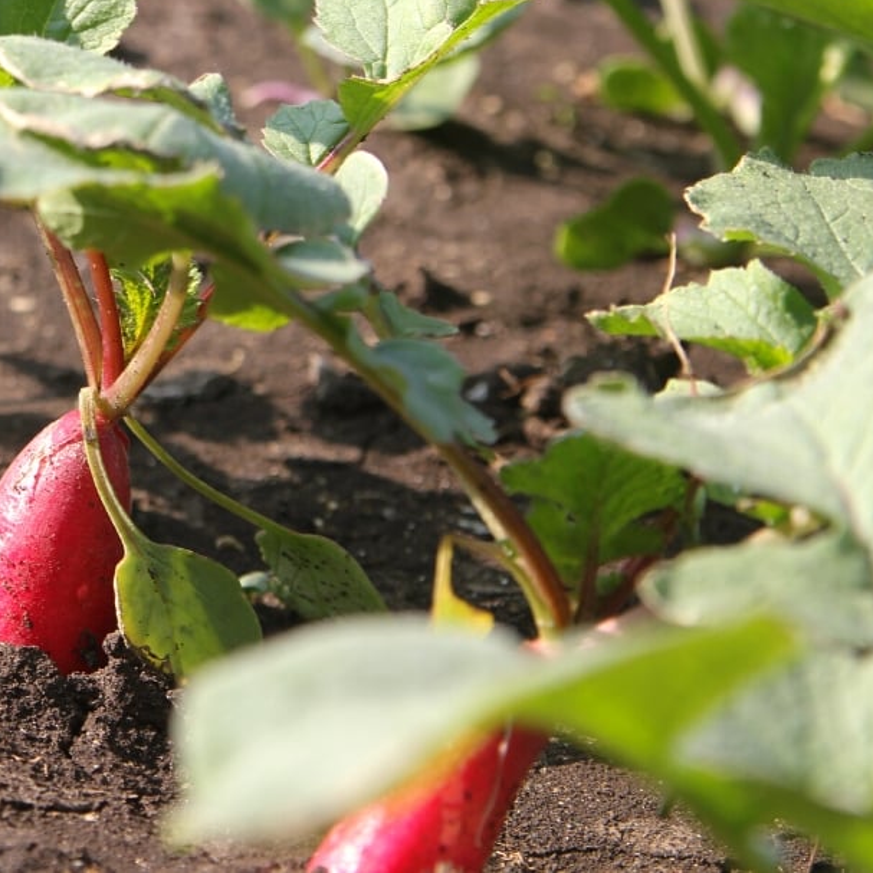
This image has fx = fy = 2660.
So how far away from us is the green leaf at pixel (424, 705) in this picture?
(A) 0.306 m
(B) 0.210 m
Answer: A
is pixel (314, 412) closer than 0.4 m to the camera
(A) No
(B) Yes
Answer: A
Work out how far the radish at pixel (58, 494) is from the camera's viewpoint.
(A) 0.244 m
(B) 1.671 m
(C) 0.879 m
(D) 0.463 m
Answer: D
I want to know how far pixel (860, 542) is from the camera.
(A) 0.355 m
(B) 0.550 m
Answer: A
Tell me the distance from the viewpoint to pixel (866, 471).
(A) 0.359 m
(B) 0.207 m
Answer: A
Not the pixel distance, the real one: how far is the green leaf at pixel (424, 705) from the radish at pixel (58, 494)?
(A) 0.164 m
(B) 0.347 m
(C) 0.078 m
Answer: A
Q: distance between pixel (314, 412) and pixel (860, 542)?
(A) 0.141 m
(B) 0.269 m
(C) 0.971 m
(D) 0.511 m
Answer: B
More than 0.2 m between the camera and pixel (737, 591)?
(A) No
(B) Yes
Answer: B
